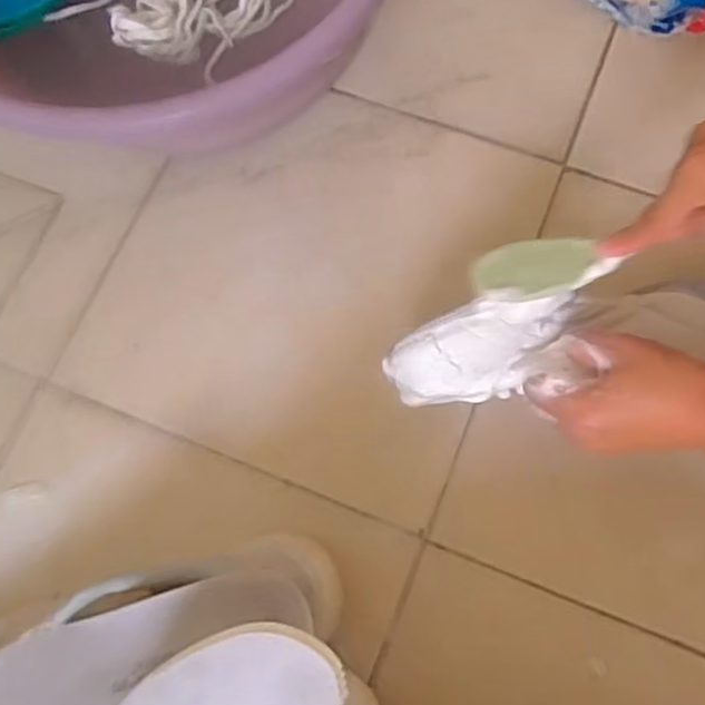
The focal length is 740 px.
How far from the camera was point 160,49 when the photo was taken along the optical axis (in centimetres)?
53.6

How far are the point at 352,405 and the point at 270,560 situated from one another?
12.6cm

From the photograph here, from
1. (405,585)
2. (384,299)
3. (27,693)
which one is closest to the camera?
(27,693)

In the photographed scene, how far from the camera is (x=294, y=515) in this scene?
0.521m

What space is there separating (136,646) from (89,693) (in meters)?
0.033

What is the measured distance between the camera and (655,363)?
1.269 feet

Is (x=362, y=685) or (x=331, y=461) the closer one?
(x=362, y=685)

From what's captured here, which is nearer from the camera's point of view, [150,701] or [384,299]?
[150,701]

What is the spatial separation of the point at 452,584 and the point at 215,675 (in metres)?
0.201

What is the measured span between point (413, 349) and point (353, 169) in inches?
8.06

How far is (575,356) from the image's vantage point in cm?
42.2

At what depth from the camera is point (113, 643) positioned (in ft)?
1.364

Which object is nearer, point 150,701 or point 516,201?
point 150,701

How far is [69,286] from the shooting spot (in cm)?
60.5

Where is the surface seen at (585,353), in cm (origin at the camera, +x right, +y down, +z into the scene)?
(13.8, 0.0, 42.1)

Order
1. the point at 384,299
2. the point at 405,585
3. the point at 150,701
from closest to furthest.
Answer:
1. the point at 150,701
2. the point at 405,585
3. the point at 384,299

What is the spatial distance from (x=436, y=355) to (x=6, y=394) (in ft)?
1.096

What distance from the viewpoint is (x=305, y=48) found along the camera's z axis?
0.452 metres

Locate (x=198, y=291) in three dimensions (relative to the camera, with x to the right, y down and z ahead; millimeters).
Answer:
(-115, -50, 587)

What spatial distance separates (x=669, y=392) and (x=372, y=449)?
0.729 feet

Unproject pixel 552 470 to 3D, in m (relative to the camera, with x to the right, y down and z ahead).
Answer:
(0.142, 0.081, 0.512)

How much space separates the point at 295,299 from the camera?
0.567m

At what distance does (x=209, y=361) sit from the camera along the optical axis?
56.4cm
